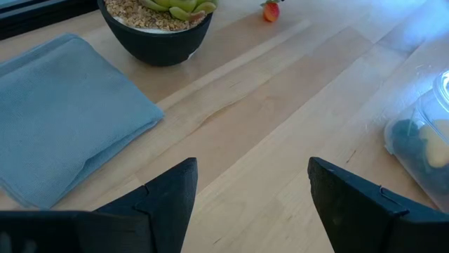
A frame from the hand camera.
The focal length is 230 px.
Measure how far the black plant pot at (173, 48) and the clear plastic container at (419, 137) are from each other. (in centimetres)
25.6 centimetres
